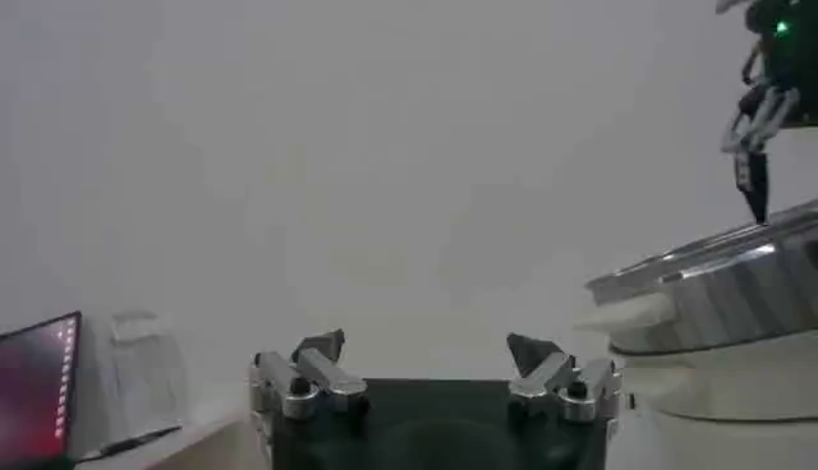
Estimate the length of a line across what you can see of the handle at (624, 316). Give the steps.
Physical size ≈ 8.8 cm
Edge pixels: (576, 327), (673, 305)
Size in pixels = √((673 − 576)² + (327 − 305)²) = 99 px
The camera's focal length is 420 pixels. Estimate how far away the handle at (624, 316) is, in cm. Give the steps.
Depth = focal length × physical size ÷ size in pixels = 420 × 8.8 ÷ 99 = 37.3 cm
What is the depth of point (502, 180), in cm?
70.7
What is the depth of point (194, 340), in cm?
70.3
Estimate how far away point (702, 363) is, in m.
0.336
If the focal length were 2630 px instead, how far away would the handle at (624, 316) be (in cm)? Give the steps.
Depth = focal length × physical size ÷ size in pixels = 2630 × 8.8 ÷ 99 = 233.8 cm
